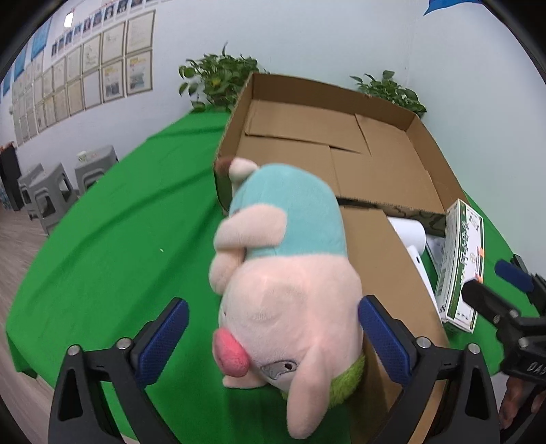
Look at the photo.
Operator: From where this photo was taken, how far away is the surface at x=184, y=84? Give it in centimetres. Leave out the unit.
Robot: 94.7
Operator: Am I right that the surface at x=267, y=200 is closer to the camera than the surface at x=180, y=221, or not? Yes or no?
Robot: yes
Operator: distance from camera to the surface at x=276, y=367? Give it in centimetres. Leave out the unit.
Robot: 10.6
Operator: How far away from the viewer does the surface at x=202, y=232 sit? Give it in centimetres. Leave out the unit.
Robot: 29.2
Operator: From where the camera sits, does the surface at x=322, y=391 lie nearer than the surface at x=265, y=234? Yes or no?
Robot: yes
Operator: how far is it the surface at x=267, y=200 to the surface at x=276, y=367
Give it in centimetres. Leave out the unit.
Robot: 11.2
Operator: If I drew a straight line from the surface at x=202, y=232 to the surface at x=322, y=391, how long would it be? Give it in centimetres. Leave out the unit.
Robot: 25.8
